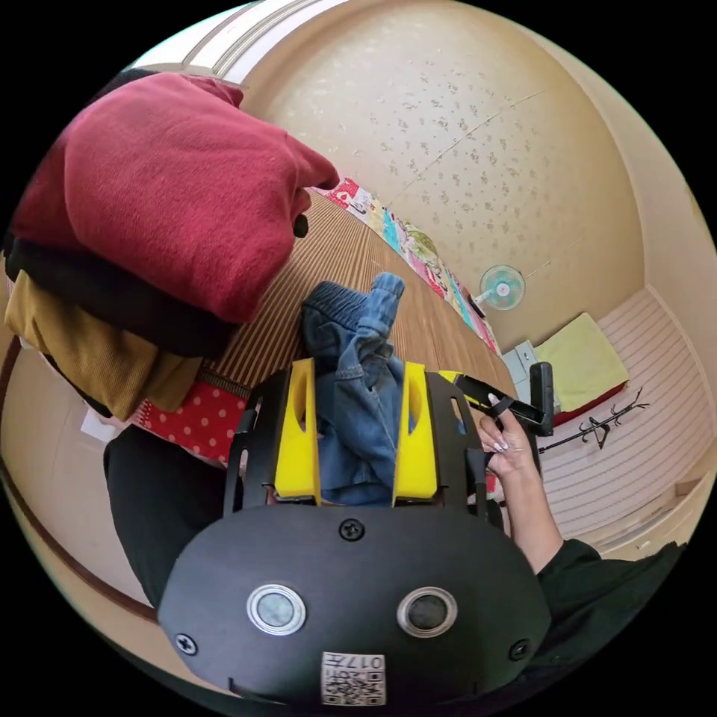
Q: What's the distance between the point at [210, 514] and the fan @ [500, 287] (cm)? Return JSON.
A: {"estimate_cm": 199.6}
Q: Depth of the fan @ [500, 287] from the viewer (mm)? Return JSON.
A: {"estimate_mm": 1440}
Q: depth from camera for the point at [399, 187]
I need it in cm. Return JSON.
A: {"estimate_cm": 123.8}
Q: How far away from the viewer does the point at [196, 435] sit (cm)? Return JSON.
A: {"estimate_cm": 18.1}
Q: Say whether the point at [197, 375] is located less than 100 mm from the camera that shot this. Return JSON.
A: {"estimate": false}
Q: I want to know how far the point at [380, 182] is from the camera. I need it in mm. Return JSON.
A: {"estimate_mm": 1223}
